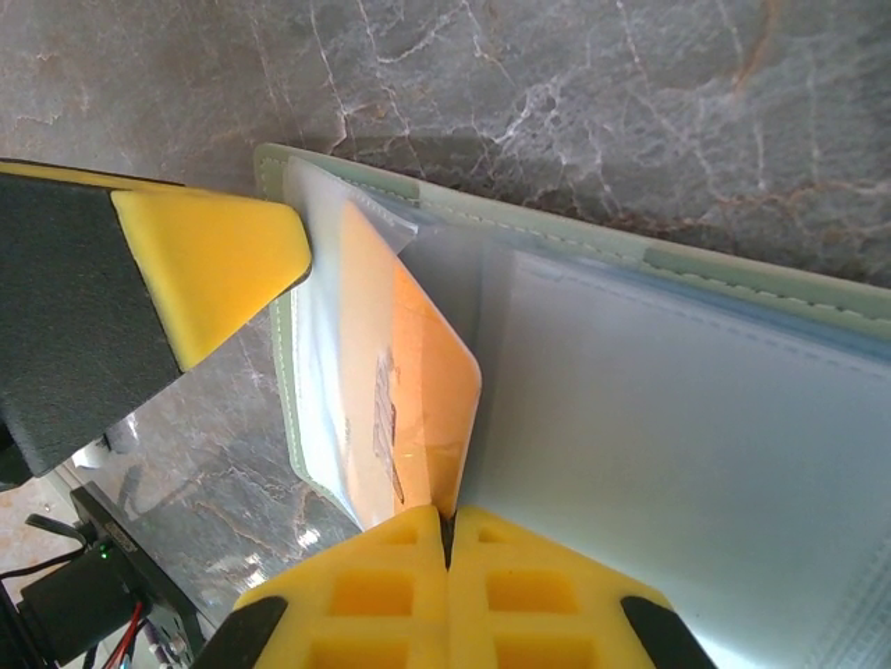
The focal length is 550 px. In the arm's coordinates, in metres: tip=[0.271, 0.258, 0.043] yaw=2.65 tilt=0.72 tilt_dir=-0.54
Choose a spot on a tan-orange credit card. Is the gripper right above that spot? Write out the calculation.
Tan-orange credit card: at (425, 378)
Going straight down, the gripper lands at: (522, 475)
Offset right in the picture: about -0.016 m
Offset up in the picture: about 0.021 m
Picture right, in the arm's axes = (cos(yaw), sin(yaw)) = (cos(2.65), sin(2.65)) = (-0.882, 0.472)
Picture up, in the arm's axes = (-sin(yaw), cos(yaw)) = (-0.472, -0.882)
Move = offset right * picture right + offset up * picture up = -0.016 * (-0.882, 0.472) + 0.021 * (-0.472, -0.882) = (0.004, -0.026) m
Target = tip + move = (0.271, 0.258) + (0.004, -0.026) = (0.275, 0.232) m
Length of the move = sqrt(0.004^2 + (-0.026)^2) = 0.026 m
Lined up (within 0.02 m)? 0.026 >= 0.02, so no
